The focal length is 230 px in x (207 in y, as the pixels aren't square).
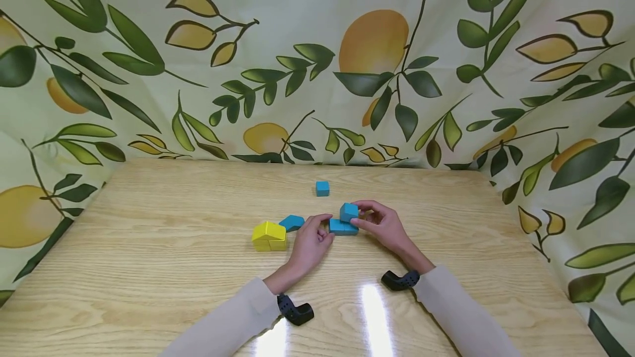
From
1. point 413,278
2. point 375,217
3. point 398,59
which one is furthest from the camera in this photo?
point 375,217

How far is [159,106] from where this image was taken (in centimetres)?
47.5

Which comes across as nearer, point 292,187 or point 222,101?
point 222,101

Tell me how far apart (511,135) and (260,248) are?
66.5 cm

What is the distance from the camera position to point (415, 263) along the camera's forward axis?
0.422 meters

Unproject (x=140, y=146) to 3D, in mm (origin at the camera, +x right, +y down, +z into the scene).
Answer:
(-455, -93, 594)

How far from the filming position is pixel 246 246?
0.474 metres

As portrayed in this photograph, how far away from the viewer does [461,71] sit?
1.354 ft

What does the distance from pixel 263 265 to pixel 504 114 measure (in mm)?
599

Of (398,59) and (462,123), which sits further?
(462,123)

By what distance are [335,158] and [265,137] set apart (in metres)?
0.195

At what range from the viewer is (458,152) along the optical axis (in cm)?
58.3

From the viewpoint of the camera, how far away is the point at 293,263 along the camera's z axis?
41.0 cm

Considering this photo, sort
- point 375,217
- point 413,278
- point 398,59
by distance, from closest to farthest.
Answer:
point 398,59, point 413,278, point 375,217

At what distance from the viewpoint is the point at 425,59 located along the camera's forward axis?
15.62 inches

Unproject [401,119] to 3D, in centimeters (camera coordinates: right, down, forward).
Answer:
(18.8, -14.5, 50.4)

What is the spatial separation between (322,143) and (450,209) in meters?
0.362

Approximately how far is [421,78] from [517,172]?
15.14 inches

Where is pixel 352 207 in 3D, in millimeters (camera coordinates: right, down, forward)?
(75, 66, 474)

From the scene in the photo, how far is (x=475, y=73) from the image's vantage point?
0.426 m

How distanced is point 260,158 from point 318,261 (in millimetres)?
350

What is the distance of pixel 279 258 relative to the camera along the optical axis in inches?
18.21

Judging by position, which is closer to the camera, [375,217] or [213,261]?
[213,261]
